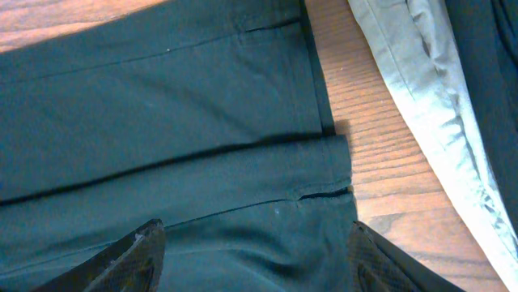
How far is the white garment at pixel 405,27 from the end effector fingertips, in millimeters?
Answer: It's 182 millimeters.
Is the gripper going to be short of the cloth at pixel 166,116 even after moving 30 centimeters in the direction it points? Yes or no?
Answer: No.
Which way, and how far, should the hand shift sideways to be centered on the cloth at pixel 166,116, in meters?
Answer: Should be 0.079 meters left.
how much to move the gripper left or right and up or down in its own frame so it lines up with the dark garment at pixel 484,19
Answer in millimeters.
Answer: The sideways and vertical offset from the gripper's axis to the dark garment at pixel 484,19 is 140 millimeters right and 74 millimeters up.
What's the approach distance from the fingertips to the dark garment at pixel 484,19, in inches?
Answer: About 4.3 inches, forward only.
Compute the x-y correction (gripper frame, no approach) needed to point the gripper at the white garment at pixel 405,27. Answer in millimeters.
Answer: It's 105 millimeters right and 70 millimeters up in the gripper's frame.
